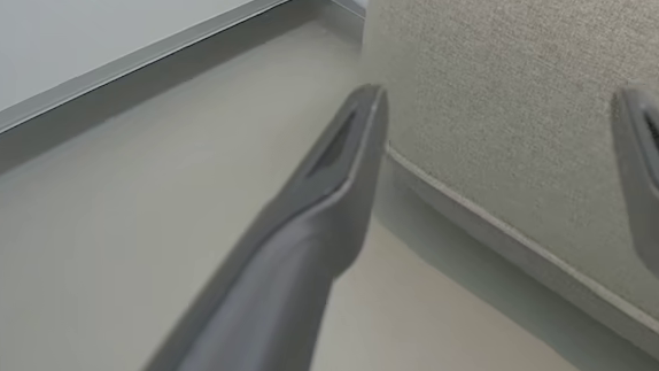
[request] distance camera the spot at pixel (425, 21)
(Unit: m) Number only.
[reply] 0.334
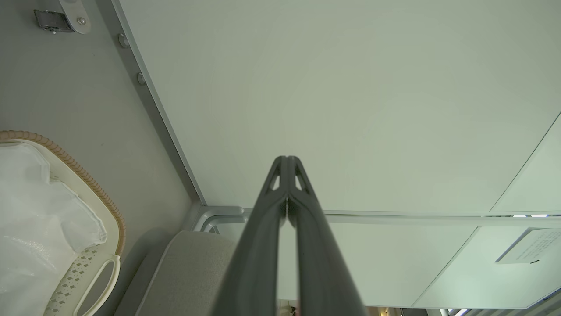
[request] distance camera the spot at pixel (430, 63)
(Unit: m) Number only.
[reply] 0.481
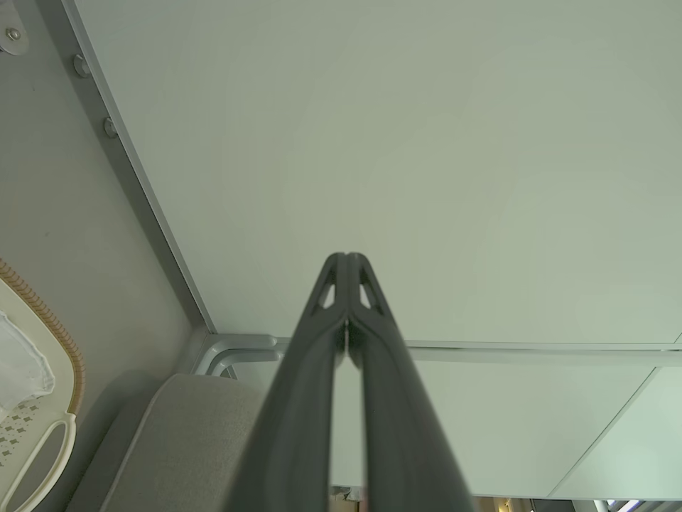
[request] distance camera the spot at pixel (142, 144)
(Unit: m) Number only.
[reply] 0.586
